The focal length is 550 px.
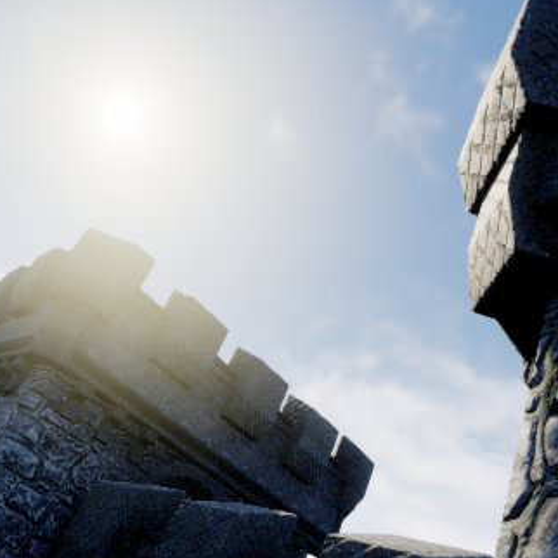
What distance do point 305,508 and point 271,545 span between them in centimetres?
827

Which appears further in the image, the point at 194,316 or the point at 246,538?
the point at 194,316

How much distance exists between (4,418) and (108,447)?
7.80 ft

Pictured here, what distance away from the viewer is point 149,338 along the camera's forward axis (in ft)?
42.2

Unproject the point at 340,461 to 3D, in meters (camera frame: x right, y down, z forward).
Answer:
(1.86, 5.82, 17.12)

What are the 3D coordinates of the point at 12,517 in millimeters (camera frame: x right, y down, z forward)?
(-5438, 4867, 10328)

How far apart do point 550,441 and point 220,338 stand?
34.6 feet

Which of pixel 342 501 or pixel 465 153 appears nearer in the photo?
pixel 465 153

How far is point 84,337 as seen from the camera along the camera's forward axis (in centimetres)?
1169

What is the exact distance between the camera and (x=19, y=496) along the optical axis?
1051 cm

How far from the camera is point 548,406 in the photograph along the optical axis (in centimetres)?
393

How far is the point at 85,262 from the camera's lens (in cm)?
1210

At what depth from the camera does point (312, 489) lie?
15841 mm

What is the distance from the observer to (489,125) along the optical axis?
5.69 m

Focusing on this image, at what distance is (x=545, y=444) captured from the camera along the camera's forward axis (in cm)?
374

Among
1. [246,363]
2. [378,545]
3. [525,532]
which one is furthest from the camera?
[246,363]

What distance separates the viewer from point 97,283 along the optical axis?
1186 centimetres

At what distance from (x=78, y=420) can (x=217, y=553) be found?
19.4 feet

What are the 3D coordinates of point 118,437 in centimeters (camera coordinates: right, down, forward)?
(-379, 374, 1231)

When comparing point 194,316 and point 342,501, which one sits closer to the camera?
point 194,316

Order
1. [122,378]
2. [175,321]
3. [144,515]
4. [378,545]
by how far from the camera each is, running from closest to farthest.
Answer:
[378,545] → [144,515] → [122,378] → [175,321]

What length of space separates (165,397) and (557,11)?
10359 millimetres

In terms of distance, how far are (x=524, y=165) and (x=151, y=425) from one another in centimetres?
1014
